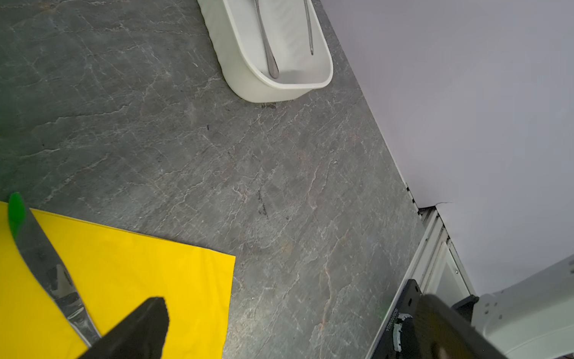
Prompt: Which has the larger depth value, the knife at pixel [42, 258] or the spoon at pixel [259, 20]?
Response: the spoon

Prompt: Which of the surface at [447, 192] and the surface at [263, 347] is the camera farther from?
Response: the surface at [447, 192]

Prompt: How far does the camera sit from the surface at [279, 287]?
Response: 12.2 inches

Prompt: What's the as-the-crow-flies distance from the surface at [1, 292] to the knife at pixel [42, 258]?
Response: 1.0 inches

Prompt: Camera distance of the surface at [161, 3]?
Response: 11.6 inches

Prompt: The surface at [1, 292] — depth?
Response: 6.8 inches

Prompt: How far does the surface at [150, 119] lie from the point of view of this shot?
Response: 10.2 inches

